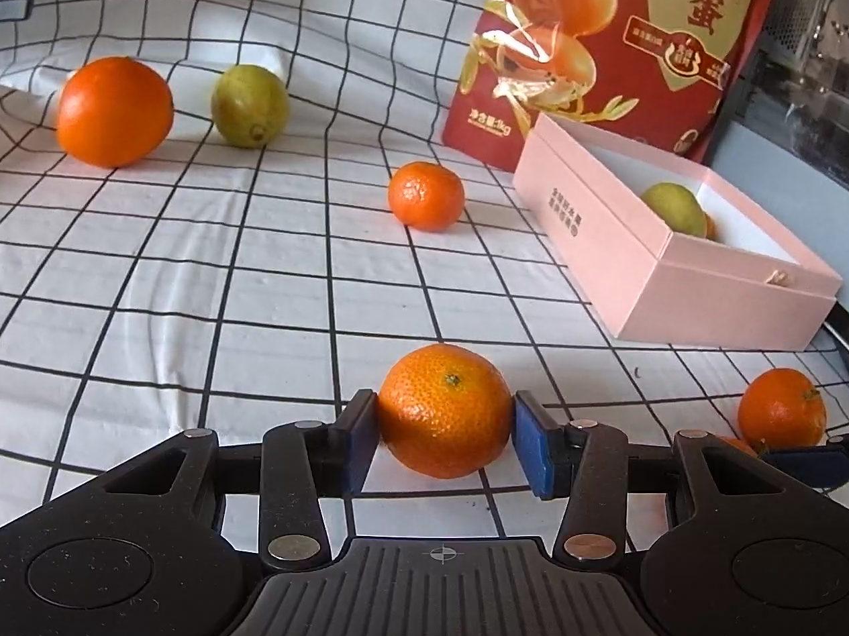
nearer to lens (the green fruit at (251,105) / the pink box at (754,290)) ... The pink box
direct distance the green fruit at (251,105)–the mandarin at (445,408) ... 26.6 centimetres
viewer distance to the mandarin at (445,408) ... 13.3 centimetres
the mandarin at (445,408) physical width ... 3.8 centimetres
